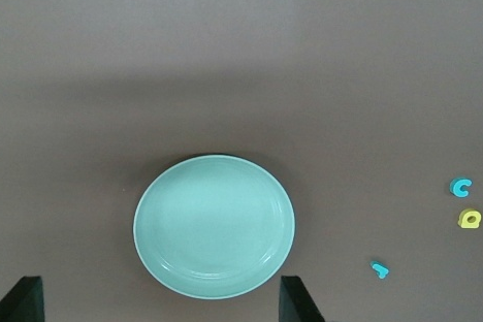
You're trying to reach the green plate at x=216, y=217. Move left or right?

To bring the tool in line with the green plate at x=216, y=217, nudge it right.

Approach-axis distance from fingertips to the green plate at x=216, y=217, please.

The remaining forward travel before the fingers are even with the green plate at x=216, y=217 is 13.3 in.

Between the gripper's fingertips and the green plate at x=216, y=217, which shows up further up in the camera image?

The green plate at x=216, y=217 is further up in the camera image.

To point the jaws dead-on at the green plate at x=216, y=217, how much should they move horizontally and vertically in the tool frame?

In the gripper's frame, pointing the fingers straight at the green plate at x=216, y=217 calls for a shift of 1.8 in to the right and 2.9 in down.

